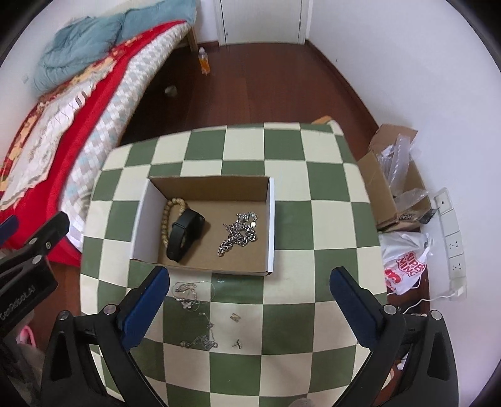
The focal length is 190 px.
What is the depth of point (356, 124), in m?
0.93
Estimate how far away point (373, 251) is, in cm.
26.1
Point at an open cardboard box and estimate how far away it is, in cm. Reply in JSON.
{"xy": [271, 219], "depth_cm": 21.4}
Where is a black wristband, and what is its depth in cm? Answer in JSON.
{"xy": [185, 233], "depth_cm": 24.0}
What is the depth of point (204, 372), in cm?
20.5
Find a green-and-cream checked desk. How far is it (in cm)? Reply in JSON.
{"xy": [288, 207], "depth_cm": 29.3}
